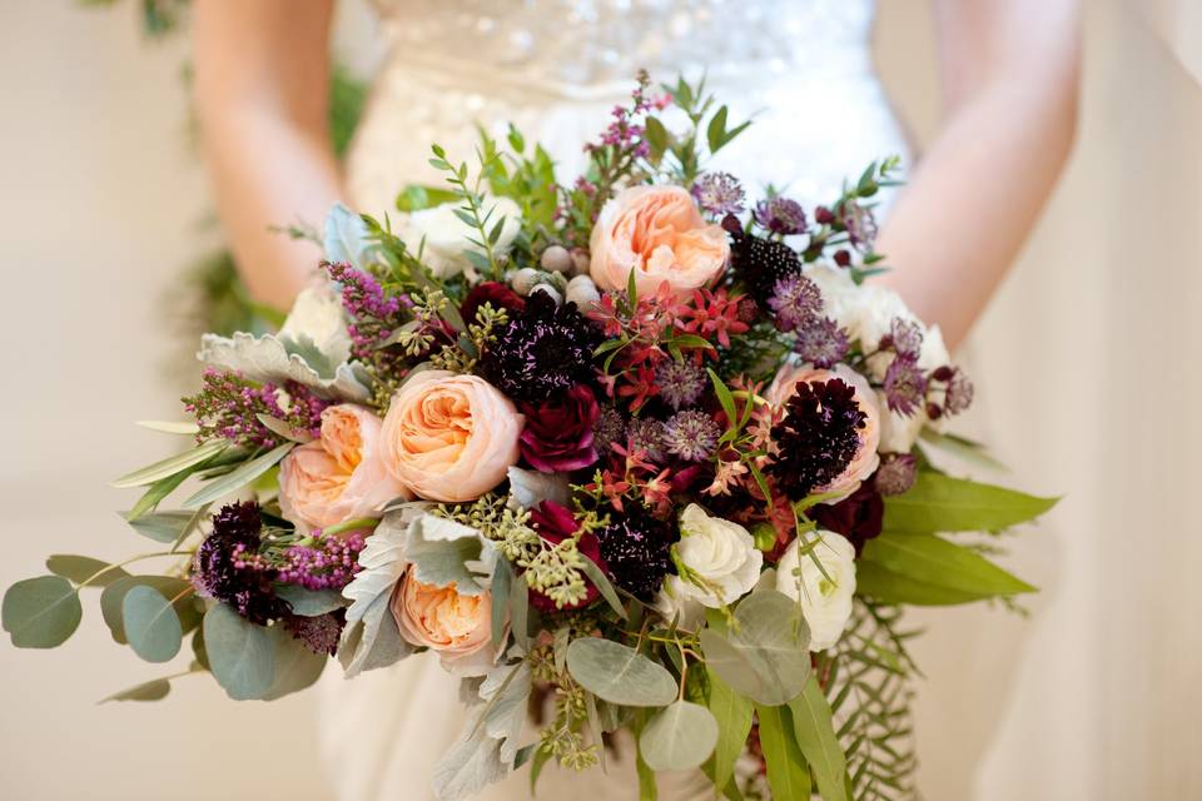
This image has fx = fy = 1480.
Query: Test: the light green leaf at pixel 959,506 width greater than 2 inches? (Y/N)
Result: N.
Query: Test: the blush pink rose at pixel 450,436 width greater than 1 inch? (Y/N)
Result: Y.
Query: Tell me: the blush pink rose at pixel 450,436 or the light green leaf at pixel 959,506, which is nearer the camera? Answer in a sentence.
Result: Of the light green leaf at pixel 959,506 and the blush pink rose at pixel 450,436, the one nearer the lens is the blush pink rose.
Query: Between the white rose at pixel 456,234 and the blush pink rose at pixel 450,436, what's the distance, in inches? Answer in a sentence.
Result: As the crow flies, the white rose at pixel 456,234 to the blush pink rose at pixel 450,436 is 5.0 inches.
